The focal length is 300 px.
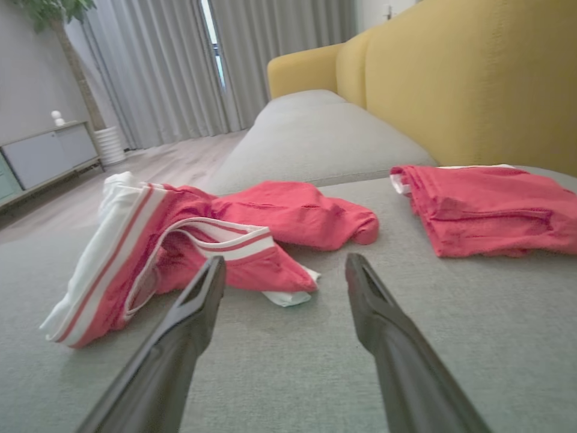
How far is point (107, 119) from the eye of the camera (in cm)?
341.3

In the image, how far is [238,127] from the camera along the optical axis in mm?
3678

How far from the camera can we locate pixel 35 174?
2082mm

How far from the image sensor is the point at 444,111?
0.658 metres

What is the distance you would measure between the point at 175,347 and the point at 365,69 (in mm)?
1638

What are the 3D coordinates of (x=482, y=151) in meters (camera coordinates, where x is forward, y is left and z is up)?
(0.577, -0.370, 0.123)

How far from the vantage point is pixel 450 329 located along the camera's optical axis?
0.198m

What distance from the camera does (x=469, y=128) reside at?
583 millimetres

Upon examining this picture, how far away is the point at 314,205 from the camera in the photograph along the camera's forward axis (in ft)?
0.955

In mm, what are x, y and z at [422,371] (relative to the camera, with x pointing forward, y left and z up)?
(61, -29, -33)

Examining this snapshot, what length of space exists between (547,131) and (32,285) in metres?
0.828

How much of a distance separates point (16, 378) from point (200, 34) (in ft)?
12.426

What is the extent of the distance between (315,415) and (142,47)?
409.7cm

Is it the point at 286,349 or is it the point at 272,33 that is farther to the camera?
the point at 272,33

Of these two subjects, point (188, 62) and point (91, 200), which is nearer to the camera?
point (91, 200)

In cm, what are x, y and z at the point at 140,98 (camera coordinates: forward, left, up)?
(356.2, 175.9, 140.4)

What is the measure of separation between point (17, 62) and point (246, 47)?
2106 millimetres

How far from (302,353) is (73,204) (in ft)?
7.774

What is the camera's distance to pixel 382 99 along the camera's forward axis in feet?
3.908

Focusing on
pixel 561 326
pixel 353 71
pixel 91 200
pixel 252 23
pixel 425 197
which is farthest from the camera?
pixel 252 23

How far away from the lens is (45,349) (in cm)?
23.6

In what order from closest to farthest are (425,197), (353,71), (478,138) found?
1. (425,197)
2. (478,138)
3. (353,71)

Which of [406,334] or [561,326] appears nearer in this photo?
[406,334]
